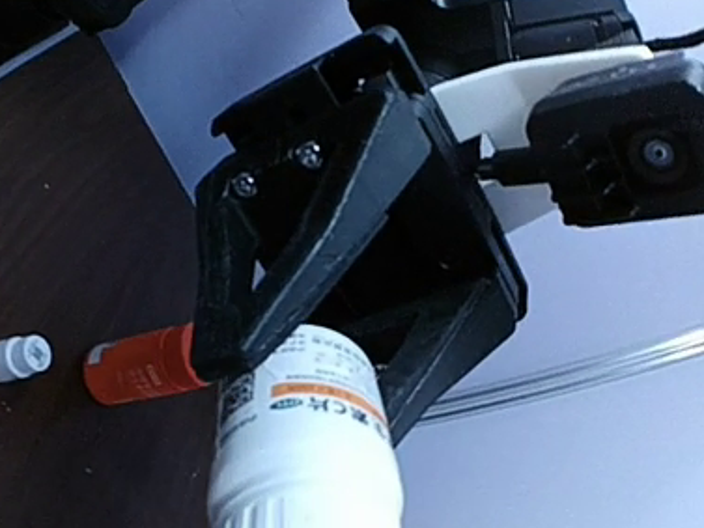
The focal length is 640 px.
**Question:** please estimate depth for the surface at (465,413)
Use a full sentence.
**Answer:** The distance from the camera to the surface at (465,413) is 96.1 cm.

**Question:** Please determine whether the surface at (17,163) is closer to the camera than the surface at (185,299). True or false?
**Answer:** true

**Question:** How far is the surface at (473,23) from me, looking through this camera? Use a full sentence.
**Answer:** Measured from the camera, the surface at (473,23) is 24.9 cm away.

